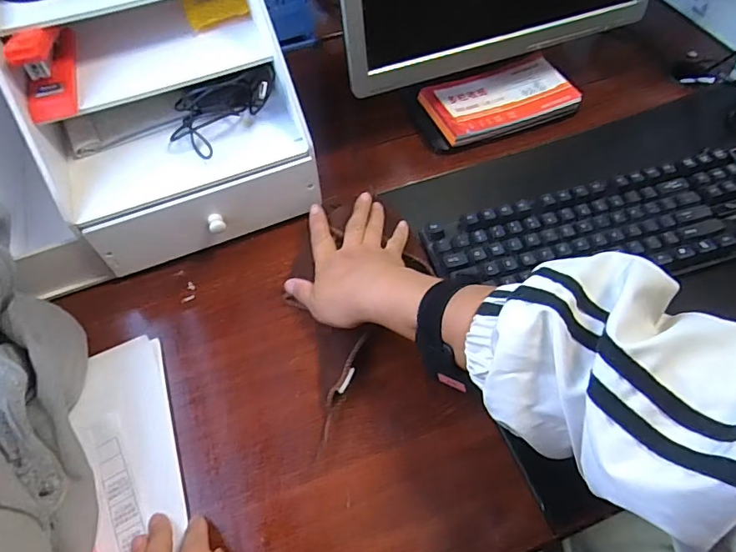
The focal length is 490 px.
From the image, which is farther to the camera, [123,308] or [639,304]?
[123,308]

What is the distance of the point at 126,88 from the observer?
46.2cm

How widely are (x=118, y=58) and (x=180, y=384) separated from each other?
12.77 inches

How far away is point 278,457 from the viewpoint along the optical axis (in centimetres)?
39.7

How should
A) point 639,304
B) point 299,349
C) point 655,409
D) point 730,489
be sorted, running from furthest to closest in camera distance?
point 299,349 > point 639,304 > point 655,409 > point 730,489

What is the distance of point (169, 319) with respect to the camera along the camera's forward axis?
1.558 feet

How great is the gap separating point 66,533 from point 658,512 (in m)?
0.351

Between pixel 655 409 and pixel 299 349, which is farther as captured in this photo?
pixel 299 349

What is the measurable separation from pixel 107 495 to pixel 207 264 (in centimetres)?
22.7

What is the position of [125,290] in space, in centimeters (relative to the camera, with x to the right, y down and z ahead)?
(-24.1, 1.5, 48.8)

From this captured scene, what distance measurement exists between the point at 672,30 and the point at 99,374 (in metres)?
0.895

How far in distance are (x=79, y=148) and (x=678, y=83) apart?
0.724 meters

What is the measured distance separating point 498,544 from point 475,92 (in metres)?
0.502

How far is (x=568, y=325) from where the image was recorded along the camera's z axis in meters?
0.267

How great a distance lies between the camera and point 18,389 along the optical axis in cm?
32.5

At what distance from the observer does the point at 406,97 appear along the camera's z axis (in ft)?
2.065

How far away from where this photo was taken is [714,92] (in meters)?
0.629

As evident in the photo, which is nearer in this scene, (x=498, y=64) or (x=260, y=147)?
(x=260, y=147)

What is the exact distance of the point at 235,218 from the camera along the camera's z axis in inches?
19.40

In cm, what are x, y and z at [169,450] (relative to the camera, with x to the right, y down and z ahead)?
(-16.2, 14.3, 40.1)

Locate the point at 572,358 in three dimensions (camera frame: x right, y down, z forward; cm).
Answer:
(10.9, 4.4, 26.2)

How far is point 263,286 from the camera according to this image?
0.493 meters

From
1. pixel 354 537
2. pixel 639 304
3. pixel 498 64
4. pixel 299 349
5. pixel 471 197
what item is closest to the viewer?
pixel 639 304
